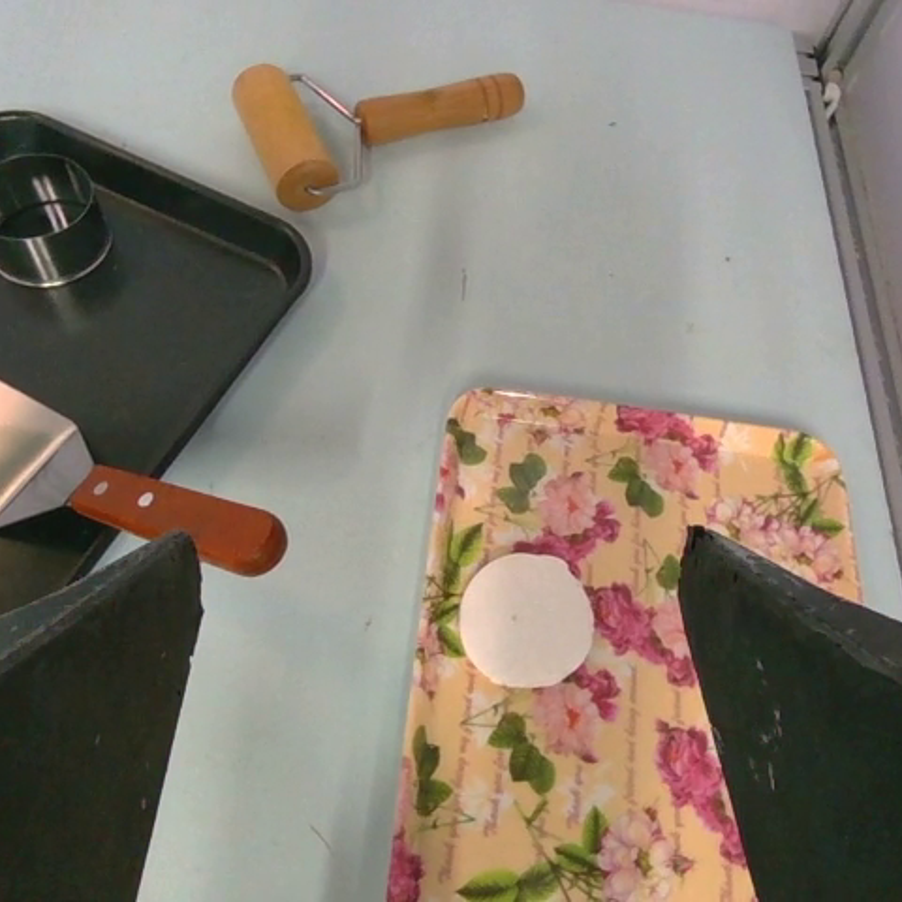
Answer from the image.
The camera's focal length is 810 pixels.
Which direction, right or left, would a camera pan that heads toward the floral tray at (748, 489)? right
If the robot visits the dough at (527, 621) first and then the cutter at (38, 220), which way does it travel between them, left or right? left
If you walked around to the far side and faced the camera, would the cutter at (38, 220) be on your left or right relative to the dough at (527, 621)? right
